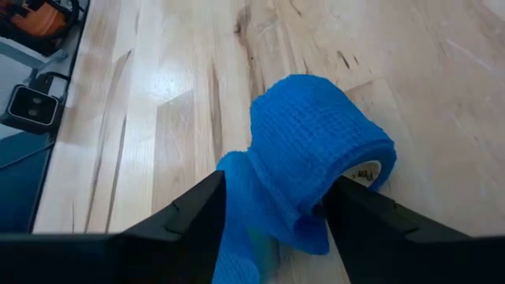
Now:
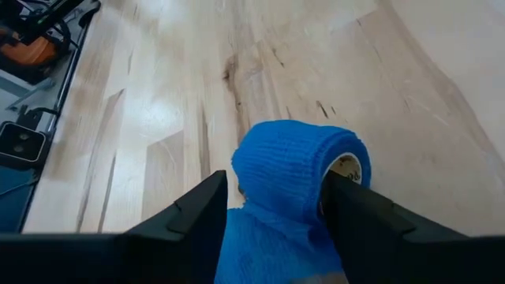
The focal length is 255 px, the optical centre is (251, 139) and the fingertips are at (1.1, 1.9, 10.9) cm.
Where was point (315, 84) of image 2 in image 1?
[336, 32]
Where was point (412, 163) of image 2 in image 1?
[444, 114]
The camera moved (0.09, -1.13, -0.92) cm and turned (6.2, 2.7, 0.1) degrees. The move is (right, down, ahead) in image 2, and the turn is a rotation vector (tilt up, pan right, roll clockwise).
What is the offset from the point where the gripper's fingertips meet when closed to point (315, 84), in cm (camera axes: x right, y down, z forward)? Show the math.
Match in image 1: (336, 32)
Lens distortion: small
With the camera's turn undone = (336, 32) rotated by (-6.2, -2.7, -0.1) degrees = (320, 64)
Shift in y = 64 − 84 = -20 px
Pixels from centre = 64 − 139 = -75 px
Depth = (focal length × move down − pixels from centre × move ahead) / shift = (255 × (-1.13) − (-75) × (-0.92)) / (-20) = (-288.15 − 69) / (-20) = -357.15 / (-20) = 17.9 cm
Right of the camera = (x − centre x) × depth / focal length = (315 − 251) × 17.9 / 255 = 4.5 cm
Down from the camera = (y − centre y) × depth / focal length = (84 − 139) × 17.9 / 255 = -3.9 cm
From the fingertips = (right, down, depth) − fingertips = (4.5, -3.9, 17.9) − (1.1, 1.9, 10.9) = (3.4, -5.8, 7.0) cm
Is that point where the fingertips would close? no
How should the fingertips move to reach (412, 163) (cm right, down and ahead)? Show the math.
Match in image 1: (444, 114)
Lens distortion: small
With the camera's turn undone = (444, 114) rotated by (-6.2, -2.7, -0.1) degrees = (425, 142)
Shift in y = 142 − 163 = -21 px
Pixels from centre = 142 − 139 = 3 px
Depth = (focal length × move down − pixels from centre × move ahead) / shift = (255 × (-1.13) − 3 × (-0.92)) / (-21) = (-288.15 − (-2.76)) / (-21) = -285.39 / (-21) = 13.6 cm
Right of the camera = (x − centre x) × depth / focal length = (412 − 251) × 13.6 / 255 = 8.6 cm
Down from the camera = (y − centre y) × depth / focal length = (163 − 139) × 13.6 / 255 = 1.3 cm
From the fingertips = (right, down, depth) − fingertips = (8.6, 1.3, 13.6) − (1.1, 1.9, 10.9) = (7.5, -0.6, 2.7) cm
Is that point where the fingertips would close? no
